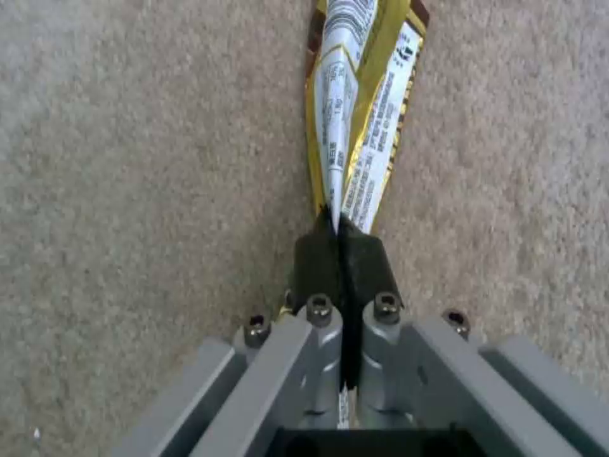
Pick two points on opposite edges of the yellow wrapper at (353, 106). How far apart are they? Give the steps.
Physical span ≈ 4.6 cm
Opposite edges: (305, 94), (402, 118)
Span in the image = sqrt((402 - 305)^2 + (118 - 94)^2) = 100 px
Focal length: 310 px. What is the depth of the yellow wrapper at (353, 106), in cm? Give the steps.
Distance = focal length * physical span / span in the image = 310 * 4.6 / 100 = 14.3 cm
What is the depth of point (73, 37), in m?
0.128
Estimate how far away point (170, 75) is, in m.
0.134
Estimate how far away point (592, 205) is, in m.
0.174
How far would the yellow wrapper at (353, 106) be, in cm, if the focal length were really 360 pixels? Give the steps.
Distance = focal length * physical span / span in the image = 360 * 4.6 / 100 = 16.6 cm
